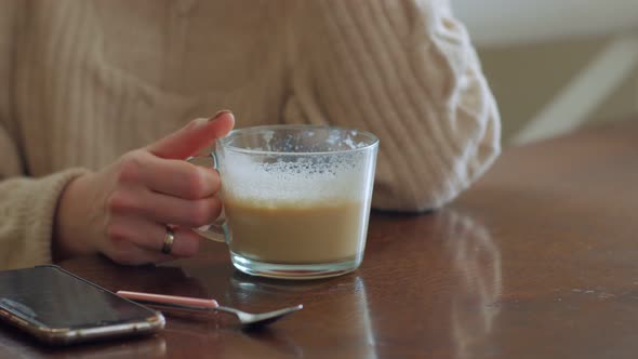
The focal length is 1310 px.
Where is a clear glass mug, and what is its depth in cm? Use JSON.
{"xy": [295, 199], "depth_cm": 78.6}
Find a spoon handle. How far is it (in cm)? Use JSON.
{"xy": [170, 300], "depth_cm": 75.7}
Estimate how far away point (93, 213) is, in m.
0.90
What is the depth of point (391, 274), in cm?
82.5
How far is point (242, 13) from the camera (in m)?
1.12
